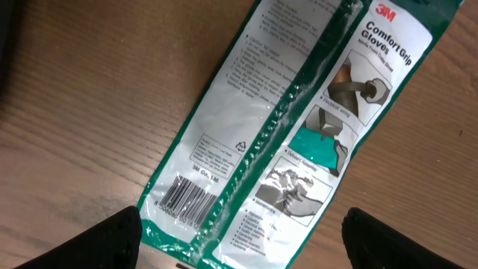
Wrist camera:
If the camera were rotated 180 degrees about its viewing axis, would the green glove pack appear to the left of the gripper?
Answer:
yes
Using top-left origin pixel coordinates, which of the barcode or the green glove pack has the minimum vertical coordinate?
Answer:
the green glove pack
Is the green glove pack in the direction the gripper goes when it moves right in the camera image?
Answer:
yes
From the wrist camera's view, if the gripper slides right, is it moving toward or away from the barcode?
Answer:
away from
